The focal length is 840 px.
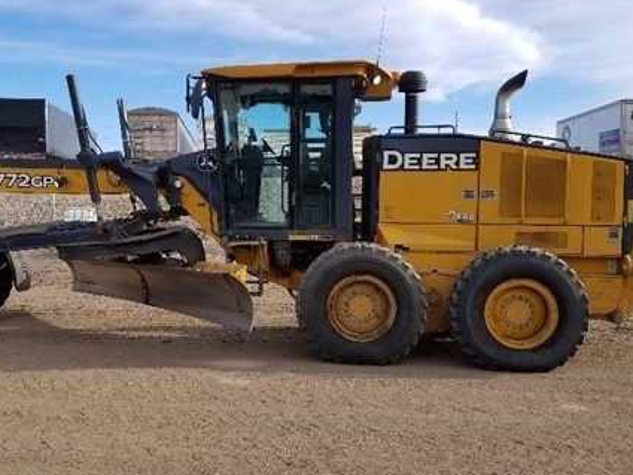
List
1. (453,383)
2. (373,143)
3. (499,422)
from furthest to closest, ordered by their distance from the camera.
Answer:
(373,143)
(453,383)
(499,422)

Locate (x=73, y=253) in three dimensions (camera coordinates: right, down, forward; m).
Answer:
(-2.42, 0.16, 8.24)

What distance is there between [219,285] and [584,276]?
3392 millimetres

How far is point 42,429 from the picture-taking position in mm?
5166

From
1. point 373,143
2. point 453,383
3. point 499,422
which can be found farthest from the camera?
point 373,143

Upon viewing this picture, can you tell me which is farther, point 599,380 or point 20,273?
point 20,273

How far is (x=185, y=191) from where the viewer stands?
815cm

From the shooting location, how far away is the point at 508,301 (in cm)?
740

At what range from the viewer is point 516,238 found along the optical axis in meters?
7.86

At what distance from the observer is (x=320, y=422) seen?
5462 mm

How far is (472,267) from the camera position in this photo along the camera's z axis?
7.38 m

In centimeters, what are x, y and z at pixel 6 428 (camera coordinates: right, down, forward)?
(-196, 120, 518)

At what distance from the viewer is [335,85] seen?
7.73 metres

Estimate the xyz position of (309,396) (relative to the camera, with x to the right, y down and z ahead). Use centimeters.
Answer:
(-6, 116, 610)

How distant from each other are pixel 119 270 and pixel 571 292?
4.32 meters

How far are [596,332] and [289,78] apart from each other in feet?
14.1

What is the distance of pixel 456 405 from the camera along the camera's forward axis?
5.99 metres

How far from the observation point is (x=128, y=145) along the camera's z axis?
27.0 ft

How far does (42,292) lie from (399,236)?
6.01m

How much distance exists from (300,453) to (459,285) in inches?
117

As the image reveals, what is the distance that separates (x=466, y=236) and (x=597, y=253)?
1.21 m

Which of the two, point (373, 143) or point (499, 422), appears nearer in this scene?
point (499, 422)

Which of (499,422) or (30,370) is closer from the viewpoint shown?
(499,422)
